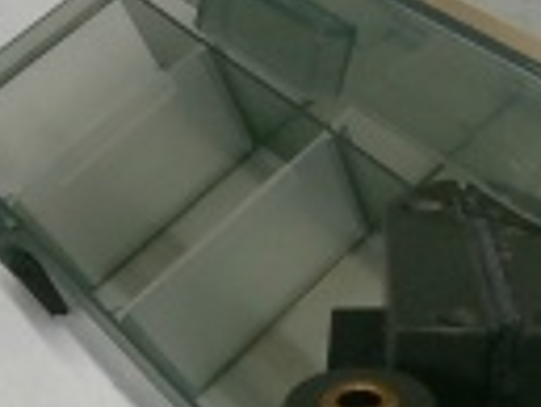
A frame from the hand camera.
> i need the depth for the spot at pixel (467, 279)
approximately 3.5 in
> How far into the scene is the spot at pixel (23, 325), counting from the camera?
approximately 10.2 in
> Can you measure the spot at pixel (421, 308) to the spot at pixel (534, 69)?
approximately 1.0 in
> I want to know how far the spot at pixel (513, 94) is from the camera.
approximately 3.4 in
